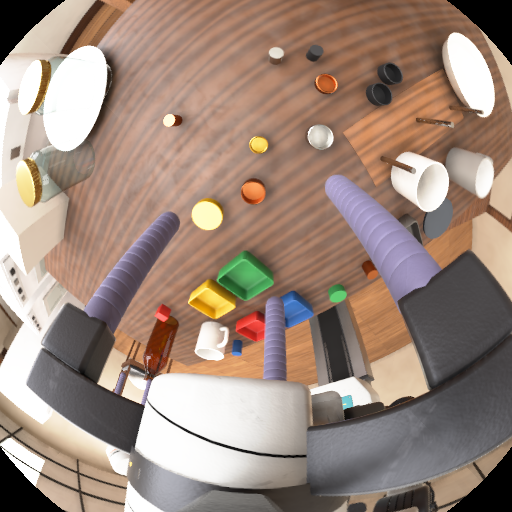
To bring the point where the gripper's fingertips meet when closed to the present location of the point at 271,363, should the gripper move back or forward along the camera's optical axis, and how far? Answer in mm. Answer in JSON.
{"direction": "back", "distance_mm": 20}

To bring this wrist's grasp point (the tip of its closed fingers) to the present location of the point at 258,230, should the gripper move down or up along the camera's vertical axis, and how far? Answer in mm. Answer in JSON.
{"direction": "up", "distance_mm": 37}

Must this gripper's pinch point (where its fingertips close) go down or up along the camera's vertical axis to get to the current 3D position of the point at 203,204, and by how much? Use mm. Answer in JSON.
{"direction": "up", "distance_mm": 77}

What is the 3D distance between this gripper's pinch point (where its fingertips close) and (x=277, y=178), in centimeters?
20.2

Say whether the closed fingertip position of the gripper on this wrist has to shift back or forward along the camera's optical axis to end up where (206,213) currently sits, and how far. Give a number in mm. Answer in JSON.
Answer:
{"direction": "forward", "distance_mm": 184}

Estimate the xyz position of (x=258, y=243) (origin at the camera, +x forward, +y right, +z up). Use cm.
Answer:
(38.0, 0.5, 2.5)

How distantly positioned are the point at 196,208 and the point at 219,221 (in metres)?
0.047

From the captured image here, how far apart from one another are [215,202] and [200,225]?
5.2 centimetres

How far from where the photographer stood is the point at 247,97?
22.1 centimetres

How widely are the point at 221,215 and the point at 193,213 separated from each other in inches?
2.03

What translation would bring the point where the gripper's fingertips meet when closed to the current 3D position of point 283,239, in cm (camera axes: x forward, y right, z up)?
(23.2, 5.1, 2.1)

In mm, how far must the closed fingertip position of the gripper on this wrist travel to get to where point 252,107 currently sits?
233

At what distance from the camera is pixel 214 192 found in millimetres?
319

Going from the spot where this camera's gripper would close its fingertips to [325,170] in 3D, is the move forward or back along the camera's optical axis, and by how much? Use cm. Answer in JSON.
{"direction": "forward", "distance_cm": 14.6}

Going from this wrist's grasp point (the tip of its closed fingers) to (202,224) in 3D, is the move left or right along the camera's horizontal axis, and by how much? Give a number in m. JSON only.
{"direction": "left", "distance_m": 0.100}

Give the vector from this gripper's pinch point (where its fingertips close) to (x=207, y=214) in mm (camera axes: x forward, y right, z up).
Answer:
(185, -87, 62)

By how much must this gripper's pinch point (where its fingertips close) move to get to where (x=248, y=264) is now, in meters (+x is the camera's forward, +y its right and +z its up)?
(0.268, -0.018, -0.029)

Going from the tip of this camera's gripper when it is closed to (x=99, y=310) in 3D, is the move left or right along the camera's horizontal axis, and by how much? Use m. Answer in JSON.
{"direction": "left", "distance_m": 0.064}

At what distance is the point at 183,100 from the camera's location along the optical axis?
220mm

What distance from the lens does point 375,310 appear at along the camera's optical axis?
5.593 ft
